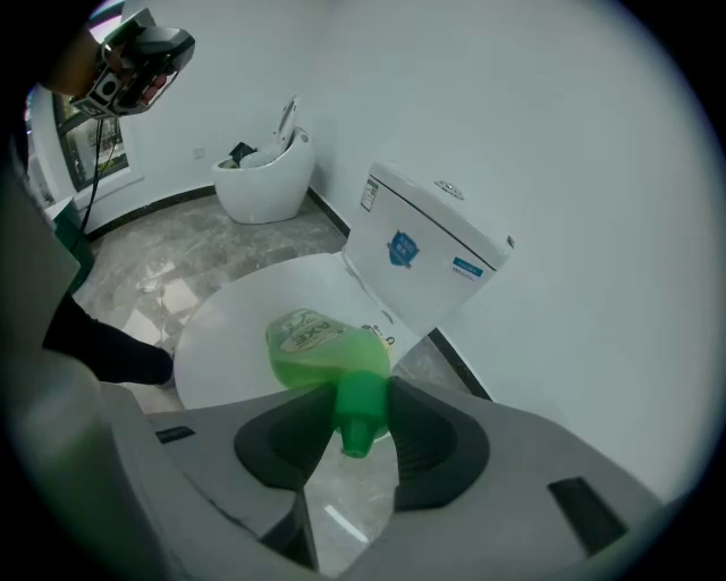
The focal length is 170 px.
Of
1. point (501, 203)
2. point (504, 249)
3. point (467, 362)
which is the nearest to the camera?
point (504, 249)

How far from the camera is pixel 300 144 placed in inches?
35.98

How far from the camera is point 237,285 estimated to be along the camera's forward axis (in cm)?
36.0

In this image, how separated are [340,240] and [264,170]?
739mm

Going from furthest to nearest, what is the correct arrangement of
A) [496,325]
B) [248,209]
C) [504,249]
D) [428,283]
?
[248,209] > [496,325] > [428,283] > [504,249]

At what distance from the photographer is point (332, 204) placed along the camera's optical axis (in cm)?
134.1

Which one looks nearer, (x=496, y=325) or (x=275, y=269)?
(x=275, y=269)

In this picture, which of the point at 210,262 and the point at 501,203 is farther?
the point at 210,262

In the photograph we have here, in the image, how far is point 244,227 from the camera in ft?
3.791

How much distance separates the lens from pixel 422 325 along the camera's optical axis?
412 millimetres

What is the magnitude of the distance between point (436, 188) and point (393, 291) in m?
0.264

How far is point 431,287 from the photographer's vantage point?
362 mm

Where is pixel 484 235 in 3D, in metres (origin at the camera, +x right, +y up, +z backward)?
(0.215, 0.096, -0.260)

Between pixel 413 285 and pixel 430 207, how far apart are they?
17.7cm

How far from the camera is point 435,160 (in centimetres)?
59.1

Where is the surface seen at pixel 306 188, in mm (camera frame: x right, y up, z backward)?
(-454, 799, -1208)

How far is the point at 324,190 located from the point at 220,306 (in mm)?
1386

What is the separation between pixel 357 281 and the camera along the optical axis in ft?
1.548

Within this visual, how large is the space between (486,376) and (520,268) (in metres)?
0.607

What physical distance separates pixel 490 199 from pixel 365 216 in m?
0.472

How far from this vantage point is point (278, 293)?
1.257 ft

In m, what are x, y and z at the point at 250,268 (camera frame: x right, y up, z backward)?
(-0.714, 0.133, -0.954)

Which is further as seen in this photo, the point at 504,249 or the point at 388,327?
the point at 388,327
